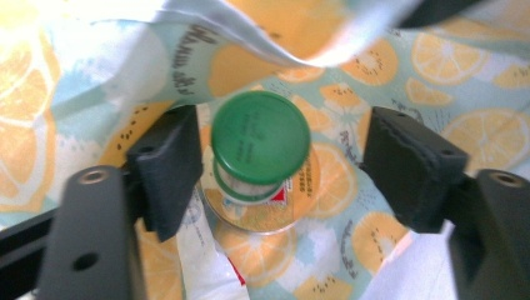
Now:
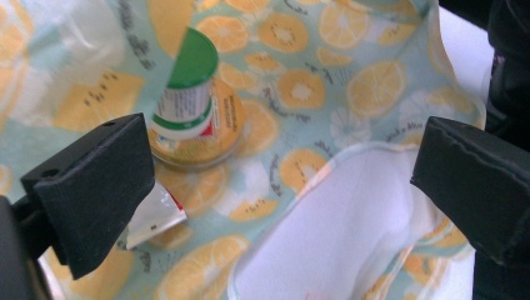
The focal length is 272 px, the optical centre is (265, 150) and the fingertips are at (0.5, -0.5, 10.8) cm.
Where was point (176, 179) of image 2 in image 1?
[237, 239]
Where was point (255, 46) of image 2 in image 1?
[334, 75]
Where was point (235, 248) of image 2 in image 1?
out of view
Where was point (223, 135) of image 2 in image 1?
[295, 201]
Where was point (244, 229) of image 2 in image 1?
out of view
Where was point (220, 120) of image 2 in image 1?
[293, 181]
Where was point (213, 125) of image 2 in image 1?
[285, 188]
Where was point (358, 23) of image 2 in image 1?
[468, 54]
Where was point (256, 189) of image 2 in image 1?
[326, 262]
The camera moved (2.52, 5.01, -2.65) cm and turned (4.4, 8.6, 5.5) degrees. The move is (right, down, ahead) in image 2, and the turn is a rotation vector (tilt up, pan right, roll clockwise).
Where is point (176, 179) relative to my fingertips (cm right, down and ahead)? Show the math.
In image 1: (237, 239)
Lens distortion: small
Without the rotation = (237, 239) rotated by (-4.4, -8.6, -5.5) degrees = (204, 270)
Parallax in y = 270 − 179 = 91 px
Pixels from centre = 270 − 150 = 120 px
Depth = (focal length × move down − pixels from centre × move ahead) / parallax = (272 × 5.01 − 120 × (-2.65)) / 91 = (1362.72 − (-318)) / 91 = 1680.72 / 91 = 18.5 cm
Right of the camera = (x − centre x) × depth / focal length = (176 − 265) × 18.5 / 272 = -6.1 cm
Down from the camera = (y − centre y) × depth / focal length = (179 − 150) × 18.5 / 272 = 2.0 cm
From the fingertips = (right, down, depth) − fingertips = (-6.1, 2.0, 18.5) − (0.5, -0.5, 10.8) = (-6.6, 2.5, 7.7) cm
Between the fingers? no
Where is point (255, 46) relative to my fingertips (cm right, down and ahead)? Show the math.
In image 1: (334, 75)
Lens distortion: small
Without the rotation = (334, 75) rotated by (-4.4, -8.6, -5.5) degrees = (285, 95)
Parallax in y = 95 − 46 = 49 px
Pixels from centre = 95 − 150 = -55 px
Depth = (focal length × move down − pixels from centre × move ahead) / parallax = (272 × 5.01 − (-55) × (-2.65)) / 49 = (1362.72 − 145.75) / 49 = 1216.97 / 49 = 24.8 cm
Right of the camera = (x − centre x) × depth / focal length = (255 − 265) × 24.8 / 272 = -0.9 cm
Down from the camera = (y − centre y) × depth / focal length = (46 − 150) × 24.8 / 272 = -9.5 cm
From the fingertips = (right, down, depth) − fingertips = (-0.9, -9.5, 24.8) − (0.5, -0.5, 10.8) = (-1.4, -9.0, 14.0) cm
Between the fingers? no
